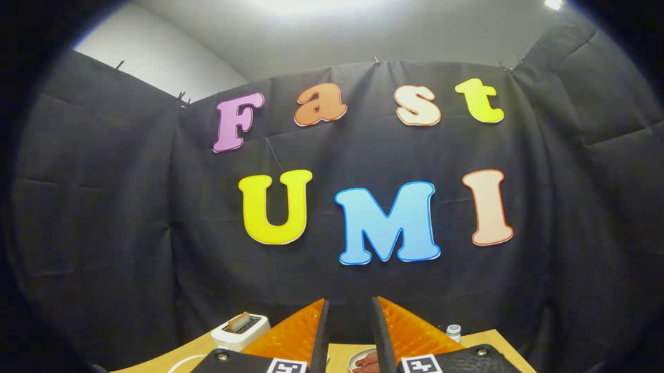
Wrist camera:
<question>Taking depth into account, what's the distance between the white toaster at column 238, row 331 and the small white bottle at column 454, row 332? I need it in centimeters. Return JSON.</question>
<answer>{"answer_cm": 60.6}</answer>
<question>What is the depth value of the small plate at column 354, row 371? I need it in centimeters. Return JSON.</question>
<answer>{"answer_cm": 44.2}</answer>
<question>Now determine: the small white bottle at column 454, row 332 or the point at column 325, row 247, which is farther from the camera? Return JSON.</question>
<answer>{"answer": "point at column 325, row 247"}</answer>
<question>How far do you reckon the small plate at column 354, row 371 is from the point at column 313, row 138? I need it in centimeters. Return JSON.</question>
<answer>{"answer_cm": 92.9}</answer>
<question>I want to know how far the point at column 254, row 108 is from the point at column 325, row 247. I need it in centimeters. Return JSON.</question>
<answer>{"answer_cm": 77.9}</answer>
